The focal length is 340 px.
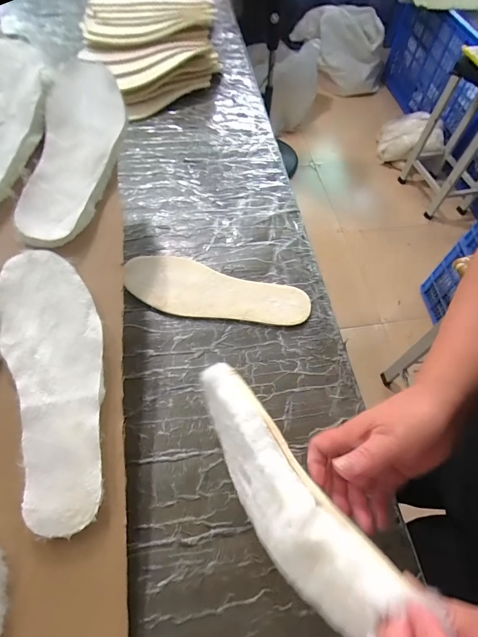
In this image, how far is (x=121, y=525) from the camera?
12.67 inches

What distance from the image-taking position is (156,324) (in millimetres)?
471

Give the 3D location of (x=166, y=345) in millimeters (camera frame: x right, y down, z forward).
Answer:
(-96, 36, 458)

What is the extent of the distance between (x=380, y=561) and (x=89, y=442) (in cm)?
25.6

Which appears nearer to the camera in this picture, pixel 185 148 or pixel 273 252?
pixel 273 252

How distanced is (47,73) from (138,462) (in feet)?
1.57

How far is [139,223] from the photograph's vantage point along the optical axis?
0.56 m

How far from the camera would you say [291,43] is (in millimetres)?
2112

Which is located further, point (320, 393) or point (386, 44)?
point (386, 44)

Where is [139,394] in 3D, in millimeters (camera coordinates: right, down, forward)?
(-123, 93, 423)

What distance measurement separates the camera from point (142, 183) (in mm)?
608

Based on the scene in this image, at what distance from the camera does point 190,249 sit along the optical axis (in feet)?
1.78

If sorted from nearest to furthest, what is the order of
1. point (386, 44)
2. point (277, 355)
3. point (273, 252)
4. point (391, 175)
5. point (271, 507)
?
point (271, 507) < point (277, 355) < point (273, 252) < point (391, 175) < point (386, 44)

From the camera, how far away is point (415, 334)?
1341mm

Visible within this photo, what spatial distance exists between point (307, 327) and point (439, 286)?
3.768 feet

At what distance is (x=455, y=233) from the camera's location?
1.61m

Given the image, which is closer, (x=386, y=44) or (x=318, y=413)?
(x=318, y=413)

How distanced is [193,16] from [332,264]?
3.797 feet

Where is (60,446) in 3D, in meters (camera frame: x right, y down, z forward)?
(-0.164, 0.117, 0.315)

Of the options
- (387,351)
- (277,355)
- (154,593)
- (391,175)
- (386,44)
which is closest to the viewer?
(154,593)

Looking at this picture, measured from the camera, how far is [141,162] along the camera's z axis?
63.6 cm

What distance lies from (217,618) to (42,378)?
0.907ft

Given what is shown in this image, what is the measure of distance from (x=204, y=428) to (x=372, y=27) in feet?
7.66
